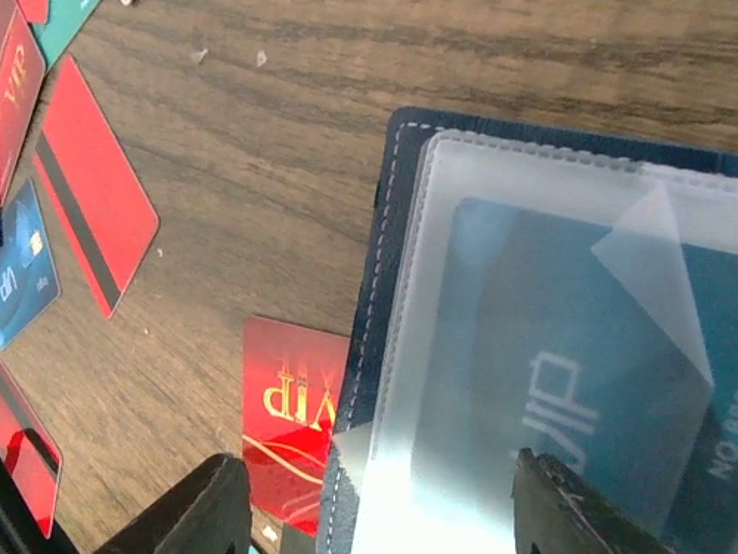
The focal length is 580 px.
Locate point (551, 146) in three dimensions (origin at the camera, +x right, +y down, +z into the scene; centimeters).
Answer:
(2.8, -2.0, 8.7)

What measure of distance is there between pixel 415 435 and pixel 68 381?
0.189 metres

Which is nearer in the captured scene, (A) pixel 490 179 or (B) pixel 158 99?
(A) pixel 490 179

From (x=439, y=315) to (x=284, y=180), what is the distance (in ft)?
0.205

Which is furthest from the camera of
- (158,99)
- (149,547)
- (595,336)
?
(158,99)

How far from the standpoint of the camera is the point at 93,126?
20.5cm

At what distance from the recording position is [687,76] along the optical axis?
0.283 ft

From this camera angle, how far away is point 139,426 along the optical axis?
0.205m

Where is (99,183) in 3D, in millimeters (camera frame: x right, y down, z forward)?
(-97, -33, 206)

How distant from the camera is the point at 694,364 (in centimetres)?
7.8

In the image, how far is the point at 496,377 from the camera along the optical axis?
3.83 inches

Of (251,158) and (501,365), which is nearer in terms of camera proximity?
(501,365)

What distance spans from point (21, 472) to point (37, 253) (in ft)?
0.387

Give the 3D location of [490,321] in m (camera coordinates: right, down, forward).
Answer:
(0.020, 0.007, 0.096)

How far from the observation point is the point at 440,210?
3.92 inches

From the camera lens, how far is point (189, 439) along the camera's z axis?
0.605 ft

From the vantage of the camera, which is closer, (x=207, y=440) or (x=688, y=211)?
(x=688, y=211)

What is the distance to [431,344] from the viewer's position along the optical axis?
10.5 cm

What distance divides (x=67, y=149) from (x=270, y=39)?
120 millimetres

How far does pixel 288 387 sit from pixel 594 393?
83 mm

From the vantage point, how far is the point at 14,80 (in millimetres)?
244

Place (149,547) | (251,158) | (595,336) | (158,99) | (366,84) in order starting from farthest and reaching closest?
(158,99), (251,158), (366,84), (595,336), (149,547)
